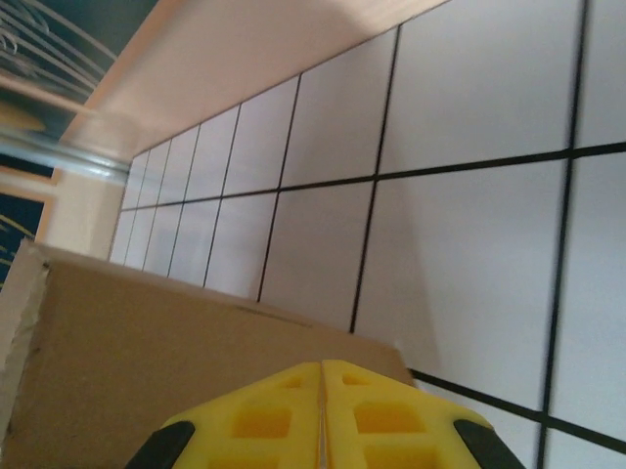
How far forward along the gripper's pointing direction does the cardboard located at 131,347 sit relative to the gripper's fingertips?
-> 1.6 centimeters
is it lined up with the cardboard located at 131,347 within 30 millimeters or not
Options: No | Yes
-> No
